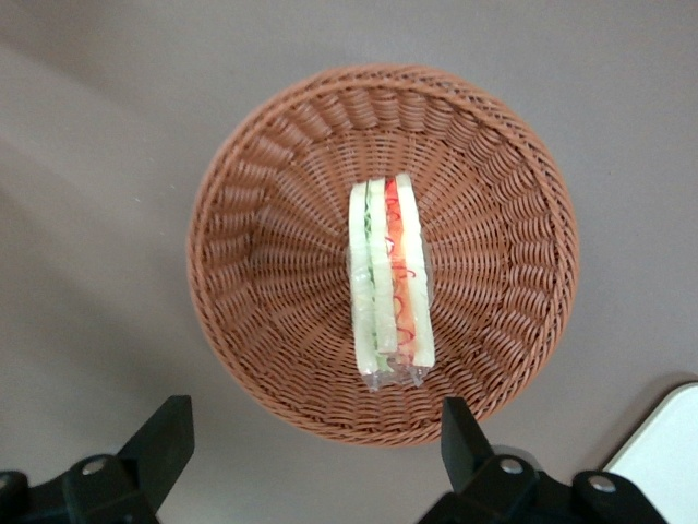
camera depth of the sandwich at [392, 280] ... 27.6 centimetres.
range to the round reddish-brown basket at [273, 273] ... 36.9 centimetres.
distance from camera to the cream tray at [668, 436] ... 37.7 centimetres.
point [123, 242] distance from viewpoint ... 38.8 centimetres.
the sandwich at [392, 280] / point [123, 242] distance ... 26.4 centimetres.
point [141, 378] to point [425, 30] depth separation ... 8.1 centimetres.
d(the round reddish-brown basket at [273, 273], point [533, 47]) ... 27.8 centimetres.
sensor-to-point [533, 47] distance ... 32.9 centimetres.
